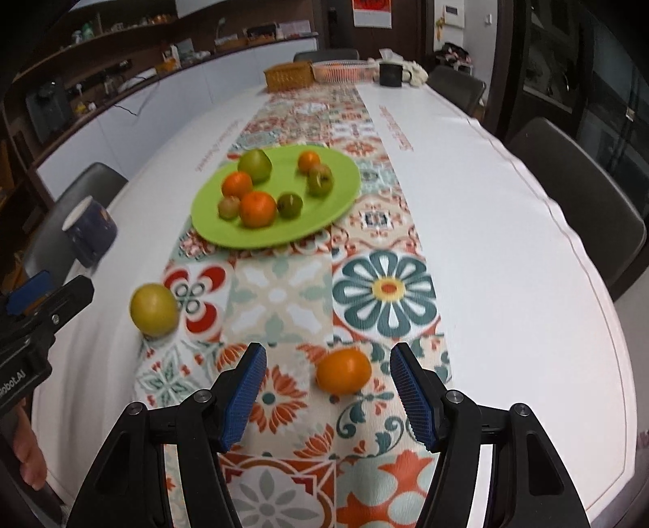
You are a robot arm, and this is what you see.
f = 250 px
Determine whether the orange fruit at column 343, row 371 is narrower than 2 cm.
nope
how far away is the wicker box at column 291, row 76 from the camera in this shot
The distance between the lens and the wicker box at column 291, row 76 is 66.0 cm.
